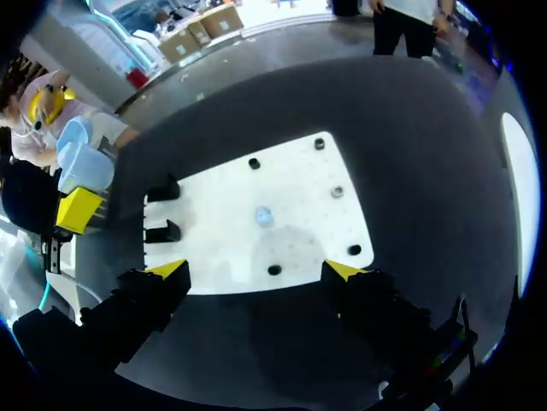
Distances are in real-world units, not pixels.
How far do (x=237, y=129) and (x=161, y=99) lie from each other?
2388mm

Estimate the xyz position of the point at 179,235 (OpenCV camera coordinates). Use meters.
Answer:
(-0.108, 0.046, 0.216)

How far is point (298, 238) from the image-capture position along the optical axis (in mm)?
175

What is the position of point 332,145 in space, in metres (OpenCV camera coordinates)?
(0.082, -0.063, 0.194)

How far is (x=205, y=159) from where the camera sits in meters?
0.25

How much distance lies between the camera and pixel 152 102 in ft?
6.38

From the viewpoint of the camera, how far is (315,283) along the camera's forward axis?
160mm

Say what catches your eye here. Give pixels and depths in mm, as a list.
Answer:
- board (291, 197): 190 mm

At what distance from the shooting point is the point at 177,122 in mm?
307

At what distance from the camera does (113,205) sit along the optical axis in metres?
0.30

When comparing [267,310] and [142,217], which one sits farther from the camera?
[142,217]

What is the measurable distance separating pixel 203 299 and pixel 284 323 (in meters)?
0.10

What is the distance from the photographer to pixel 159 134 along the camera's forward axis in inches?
12.44

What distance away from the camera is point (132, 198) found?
0.28 m

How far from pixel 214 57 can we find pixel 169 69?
860 mm

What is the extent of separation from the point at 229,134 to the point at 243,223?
135mm

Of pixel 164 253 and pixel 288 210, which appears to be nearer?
pixel 288 210

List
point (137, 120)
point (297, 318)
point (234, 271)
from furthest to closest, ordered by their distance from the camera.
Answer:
point (137, 120), point (234, 271), point (297, 318)
